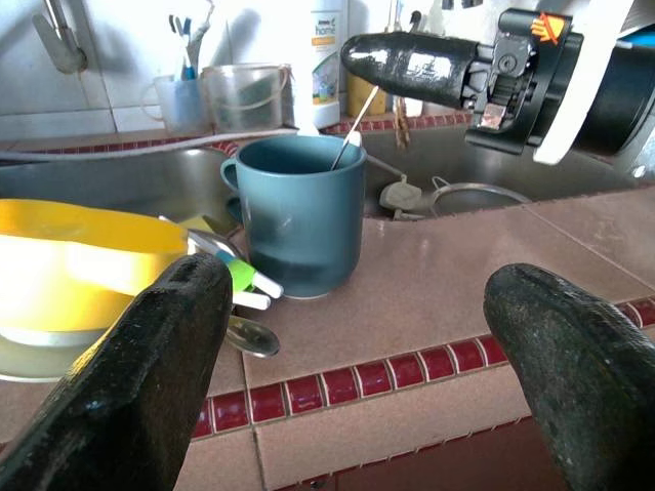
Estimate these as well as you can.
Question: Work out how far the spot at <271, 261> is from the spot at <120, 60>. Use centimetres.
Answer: 51.1 cm

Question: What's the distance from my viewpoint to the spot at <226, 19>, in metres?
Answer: 0.608 m

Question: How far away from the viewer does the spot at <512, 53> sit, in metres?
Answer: 0.168 m

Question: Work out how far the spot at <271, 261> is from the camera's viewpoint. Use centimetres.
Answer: 26.0 cm

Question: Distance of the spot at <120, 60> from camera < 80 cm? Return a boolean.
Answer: True

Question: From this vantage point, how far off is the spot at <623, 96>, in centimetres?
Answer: 16.1 cm

